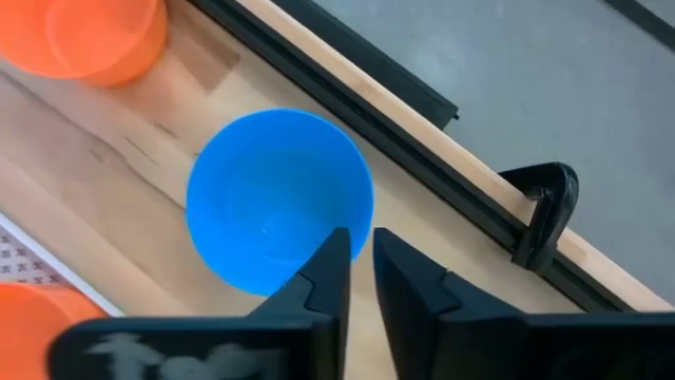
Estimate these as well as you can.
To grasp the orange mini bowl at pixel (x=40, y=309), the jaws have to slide left.
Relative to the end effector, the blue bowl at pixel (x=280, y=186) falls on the left.
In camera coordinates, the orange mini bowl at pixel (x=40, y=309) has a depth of 22.5 centimeters.
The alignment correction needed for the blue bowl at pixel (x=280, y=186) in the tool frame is 5.3 centimeters left and 3.5 centimeters down.
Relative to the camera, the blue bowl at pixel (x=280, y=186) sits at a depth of 26.4 centimeters.
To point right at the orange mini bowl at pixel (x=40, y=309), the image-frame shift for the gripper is down.
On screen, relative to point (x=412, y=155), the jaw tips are lower.
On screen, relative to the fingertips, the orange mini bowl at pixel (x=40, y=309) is lower.
